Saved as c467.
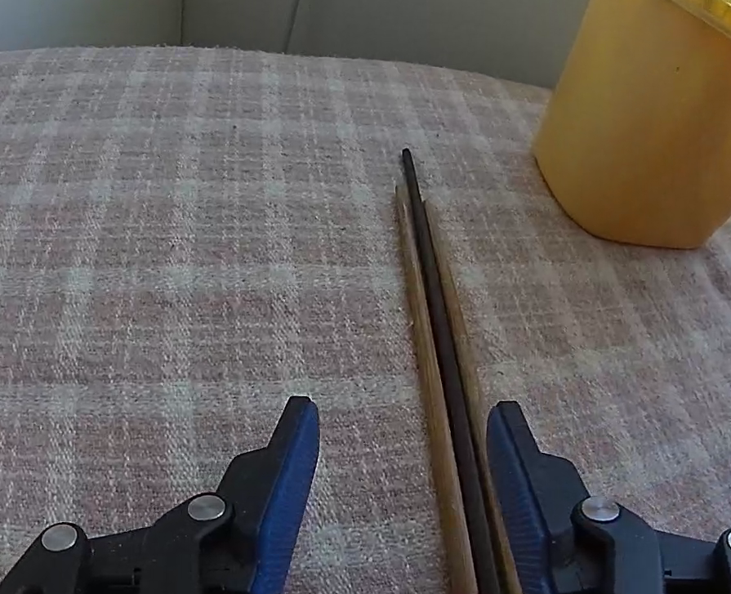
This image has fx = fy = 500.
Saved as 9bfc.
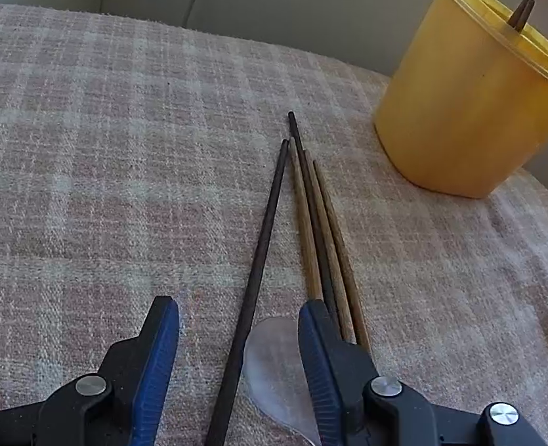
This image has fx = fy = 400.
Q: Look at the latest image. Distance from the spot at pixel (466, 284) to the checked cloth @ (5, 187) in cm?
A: 28.0
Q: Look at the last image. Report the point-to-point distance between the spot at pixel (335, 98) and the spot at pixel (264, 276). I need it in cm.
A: 19.0
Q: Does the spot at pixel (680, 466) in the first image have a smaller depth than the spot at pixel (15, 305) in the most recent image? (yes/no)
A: No
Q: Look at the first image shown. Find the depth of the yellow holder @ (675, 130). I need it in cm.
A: 18.0
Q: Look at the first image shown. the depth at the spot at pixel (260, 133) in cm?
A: 23.5
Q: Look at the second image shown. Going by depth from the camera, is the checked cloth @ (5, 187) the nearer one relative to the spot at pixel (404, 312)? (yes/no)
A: Yes
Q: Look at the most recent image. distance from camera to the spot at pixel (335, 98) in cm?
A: 32.5
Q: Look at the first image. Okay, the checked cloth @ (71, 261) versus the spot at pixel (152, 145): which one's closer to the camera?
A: checked cloth @ (71, 261)
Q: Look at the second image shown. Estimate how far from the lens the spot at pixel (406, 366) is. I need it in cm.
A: 19.5
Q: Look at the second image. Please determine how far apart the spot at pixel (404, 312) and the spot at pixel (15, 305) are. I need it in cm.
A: 19.5
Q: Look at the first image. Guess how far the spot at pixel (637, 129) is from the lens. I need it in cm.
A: 19.2
